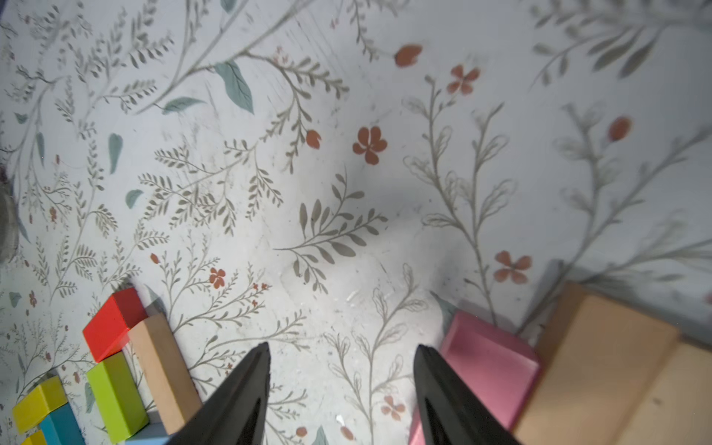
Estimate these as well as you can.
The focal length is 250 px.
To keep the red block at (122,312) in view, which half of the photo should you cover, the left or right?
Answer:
right
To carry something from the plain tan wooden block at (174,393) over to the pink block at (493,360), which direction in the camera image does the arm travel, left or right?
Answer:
right
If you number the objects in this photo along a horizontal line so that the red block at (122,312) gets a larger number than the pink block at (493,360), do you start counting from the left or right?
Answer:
right
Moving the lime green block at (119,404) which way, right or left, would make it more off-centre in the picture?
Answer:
left
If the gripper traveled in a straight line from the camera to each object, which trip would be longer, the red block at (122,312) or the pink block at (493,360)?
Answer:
the red block
